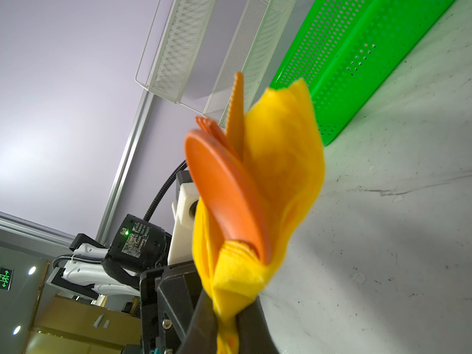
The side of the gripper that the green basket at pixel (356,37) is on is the right.
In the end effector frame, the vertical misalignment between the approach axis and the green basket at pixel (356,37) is 11.5 cm up.
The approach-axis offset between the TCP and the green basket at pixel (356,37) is 21.7 cm.
